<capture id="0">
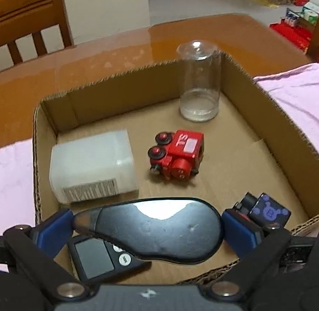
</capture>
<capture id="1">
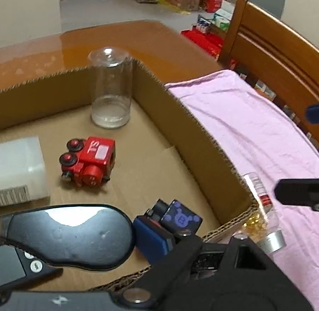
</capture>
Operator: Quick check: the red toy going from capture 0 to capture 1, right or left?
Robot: Left.
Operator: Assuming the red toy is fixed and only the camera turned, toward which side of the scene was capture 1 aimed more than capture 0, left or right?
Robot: Right.
